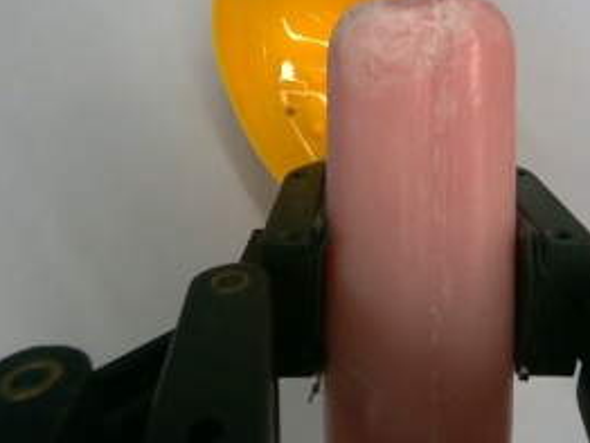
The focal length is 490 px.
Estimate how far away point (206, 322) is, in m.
0.06
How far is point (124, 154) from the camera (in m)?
0.21
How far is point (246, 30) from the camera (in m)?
0.17
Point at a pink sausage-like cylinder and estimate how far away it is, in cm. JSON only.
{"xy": [419, 203], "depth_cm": 7.0}
